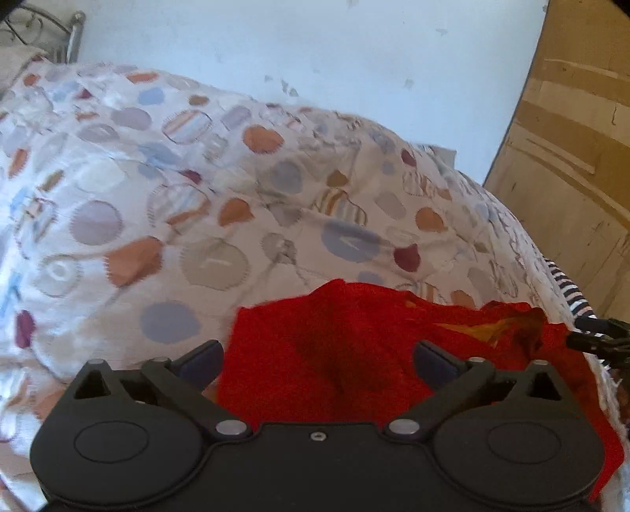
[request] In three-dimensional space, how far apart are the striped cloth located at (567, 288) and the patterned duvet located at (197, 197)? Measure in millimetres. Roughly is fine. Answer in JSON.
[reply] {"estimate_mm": 860}
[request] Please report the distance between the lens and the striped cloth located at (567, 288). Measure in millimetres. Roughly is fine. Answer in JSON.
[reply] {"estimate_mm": 581}
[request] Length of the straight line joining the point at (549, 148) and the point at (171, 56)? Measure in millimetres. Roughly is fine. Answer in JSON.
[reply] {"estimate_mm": 1672}
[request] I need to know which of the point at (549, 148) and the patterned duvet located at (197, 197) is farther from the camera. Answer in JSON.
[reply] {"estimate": "point at (549, 148)"}
